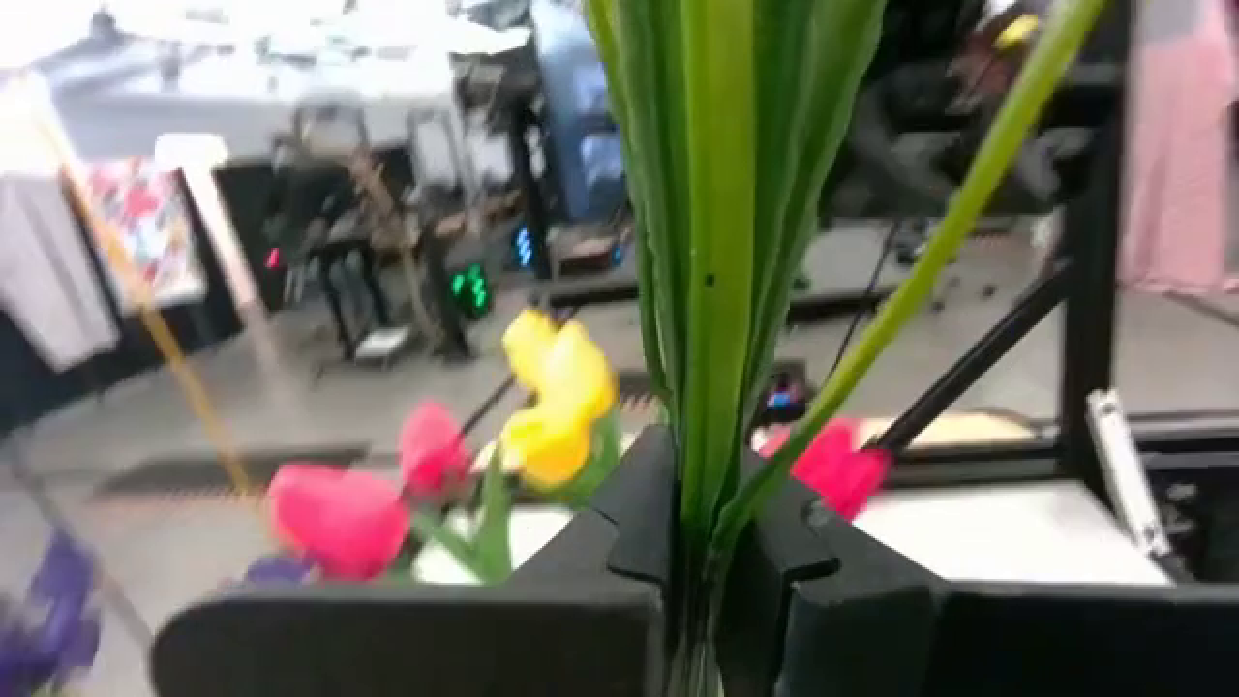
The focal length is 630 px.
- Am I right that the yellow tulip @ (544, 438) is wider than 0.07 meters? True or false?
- false
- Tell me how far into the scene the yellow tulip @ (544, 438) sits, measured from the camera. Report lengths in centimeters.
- 28.4 centimeters
